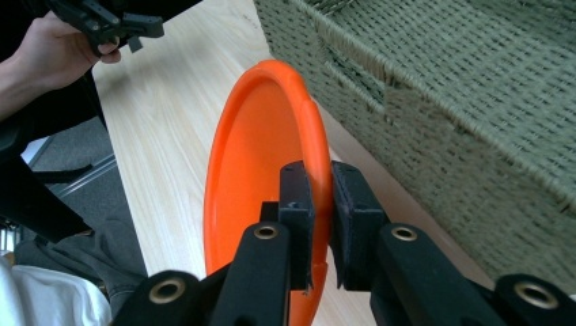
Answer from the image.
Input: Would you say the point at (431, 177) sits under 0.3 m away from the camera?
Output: yes
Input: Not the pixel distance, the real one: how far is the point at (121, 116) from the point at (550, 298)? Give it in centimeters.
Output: That's roughly 48.1 cm.
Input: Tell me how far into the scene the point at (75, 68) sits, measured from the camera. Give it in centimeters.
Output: The depth is 41.3 cm.
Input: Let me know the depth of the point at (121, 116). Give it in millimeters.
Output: Depth: 427 mm.
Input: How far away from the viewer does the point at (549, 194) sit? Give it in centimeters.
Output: I'd say 13.4 cm.
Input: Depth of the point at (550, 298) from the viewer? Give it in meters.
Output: The camera is 0.052 m from the point at (550, 298).
